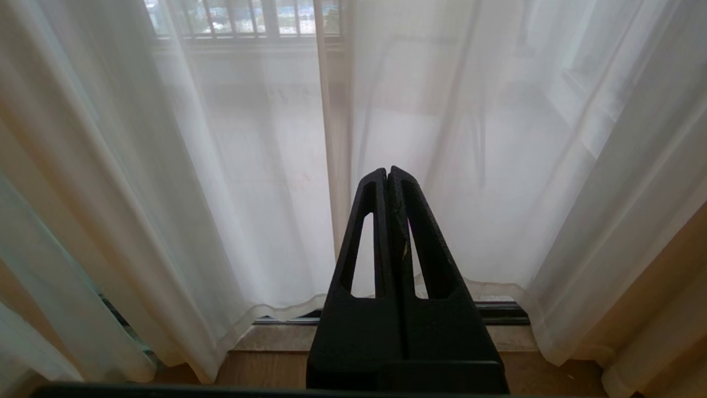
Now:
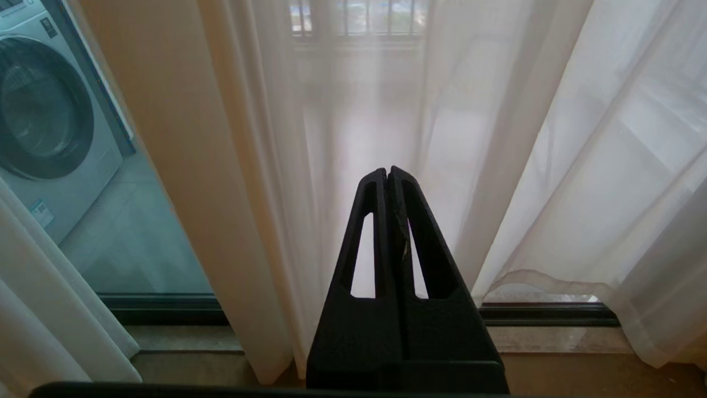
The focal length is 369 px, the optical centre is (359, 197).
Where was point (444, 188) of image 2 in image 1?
[309, 187]
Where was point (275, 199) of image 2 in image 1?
[103, 199]
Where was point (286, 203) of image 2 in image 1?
[128, 202]
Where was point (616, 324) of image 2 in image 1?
[526, 323]
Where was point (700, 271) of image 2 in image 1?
[583, 270]
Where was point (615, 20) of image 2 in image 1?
[425, 18]
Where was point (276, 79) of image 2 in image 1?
[82, 80]
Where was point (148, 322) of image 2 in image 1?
hidden
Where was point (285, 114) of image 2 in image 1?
[105, 115]
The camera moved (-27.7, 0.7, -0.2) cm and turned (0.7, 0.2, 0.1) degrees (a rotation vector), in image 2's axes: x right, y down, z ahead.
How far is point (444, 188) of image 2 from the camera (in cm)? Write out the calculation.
Match in image 1: (309, 187)
Lens distortion: small
Without the rotation = (309, 187) rotated by (-0.7, -0.2, -0.1) degrees = (308, 192)
Parallax in x = 308 − 444 = -136 px
Pixels from centre = 308 − 359 = -51 px
Depth = (focal length × move right − pixels from centre × move ahead) ÷ parallax = (369 × (-27.7) − (-51) × (-0.2)) ÷ (-136) = (-10221.3 − 10.2) ÷ (-136) = -10231.5 ÷ (-136) = 75.2 cm
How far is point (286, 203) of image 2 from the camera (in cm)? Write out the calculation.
Match in image 1: (128, 202)
Lens distortion: small
Without the rotation = (128, 202) rotated by (-0.7, -0.2, -0.1) degrees = (126, 207)
Parallax in x = 126 − 286 = -160 px
Pixels from centre = 126 − 359 = -233 px
Depth = (focal length × move right − pixels from centre × move ahead) ÷ parallax = (369 × (-27.7) − (-233) × (-0.2)) ÷ (-160) = (-10221.3 − 46.6) ÷ (-160) = -10267.9 ÷ (-160) = 64.2 cm
